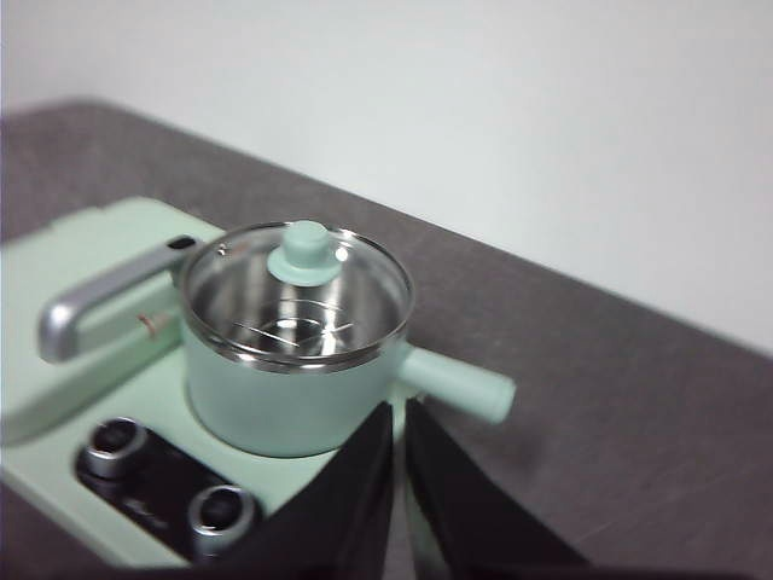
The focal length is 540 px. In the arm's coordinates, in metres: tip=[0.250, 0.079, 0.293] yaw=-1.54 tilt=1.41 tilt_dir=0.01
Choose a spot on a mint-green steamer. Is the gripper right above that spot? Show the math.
Mint-green steamer: pixel (296, 308)
Spot straight below the gripper: below the image
Gap right in the image ≈ -0.061 m
Gap up in the image ≈ 0.273 m
Image right, in the arm's axes = (cos(yaw), sin(yaw)) = (cos(-1.54), sin(-1.54)) = (0.031, -1.000)
Image up, in the arm's axes = (-sin(yaw), cos(yaw)) = (1.000, 0.031)
Move = gap right · image right + gap up · image up = -0.061 · (0.031, -1.000) + 0.273 · (1.000, 0.031) = (0.271, 0.069) m
Target = tip + move = (0.250, 0.079) + (0.271, 0.069) = (0.521, 0.148) m
Length of the move = √(0.271² + 0.069²) = 0.280 m
Lined up (within 0.02 m)? 0.280 ≥ 0.02, so no
